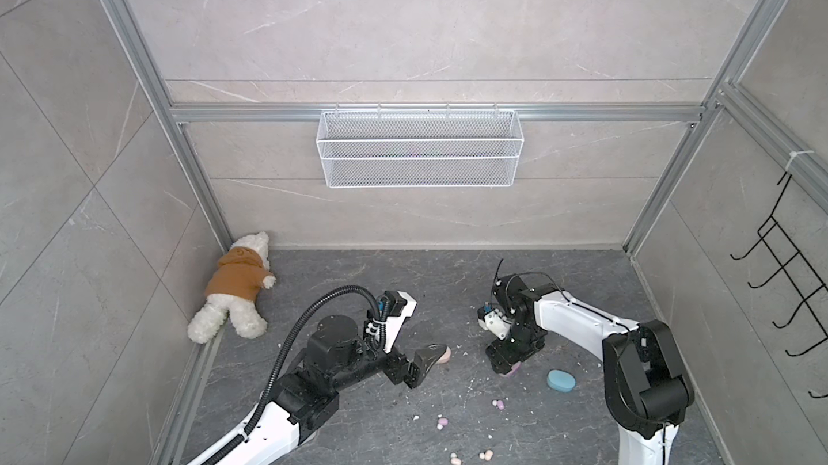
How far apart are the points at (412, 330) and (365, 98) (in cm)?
55.0
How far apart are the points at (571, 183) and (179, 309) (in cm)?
103.6
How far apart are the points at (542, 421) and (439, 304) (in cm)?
37.7
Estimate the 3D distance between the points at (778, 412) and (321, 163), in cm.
103.1
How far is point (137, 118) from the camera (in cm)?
86.6
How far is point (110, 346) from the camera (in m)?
0.781
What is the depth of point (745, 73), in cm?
86.1
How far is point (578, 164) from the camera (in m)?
1.061
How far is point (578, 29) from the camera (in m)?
0.821
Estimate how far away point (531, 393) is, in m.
0.947
